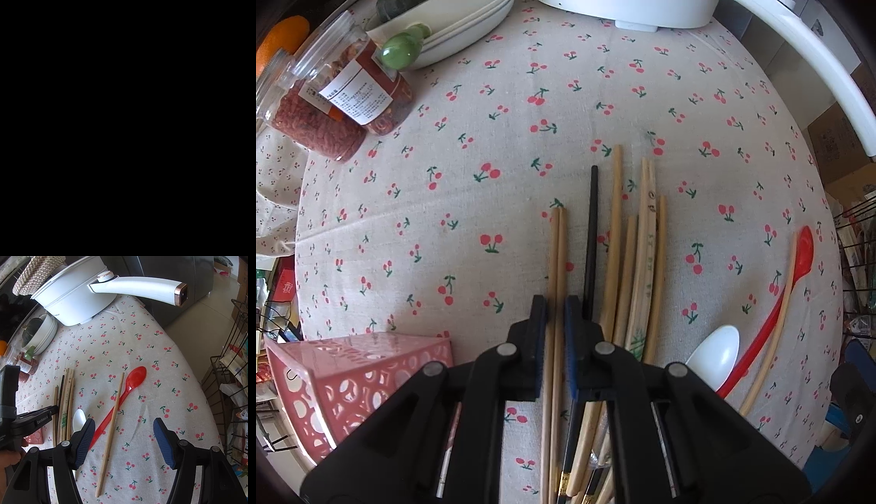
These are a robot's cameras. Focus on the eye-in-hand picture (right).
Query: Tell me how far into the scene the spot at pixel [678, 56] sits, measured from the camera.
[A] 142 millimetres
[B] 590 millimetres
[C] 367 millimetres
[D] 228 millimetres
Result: [A]
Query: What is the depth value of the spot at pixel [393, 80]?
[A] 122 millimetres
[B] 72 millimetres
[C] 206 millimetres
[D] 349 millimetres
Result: [A]
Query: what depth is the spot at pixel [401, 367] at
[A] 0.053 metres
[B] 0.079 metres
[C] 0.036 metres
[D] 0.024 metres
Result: [B]
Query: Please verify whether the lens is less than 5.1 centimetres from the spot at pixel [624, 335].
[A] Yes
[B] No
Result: [B]
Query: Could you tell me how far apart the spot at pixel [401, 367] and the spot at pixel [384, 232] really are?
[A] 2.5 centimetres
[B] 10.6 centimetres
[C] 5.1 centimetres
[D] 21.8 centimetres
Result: [B]
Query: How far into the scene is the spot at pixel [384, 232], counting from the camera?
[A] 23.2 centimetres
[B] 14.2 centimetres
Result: [B]
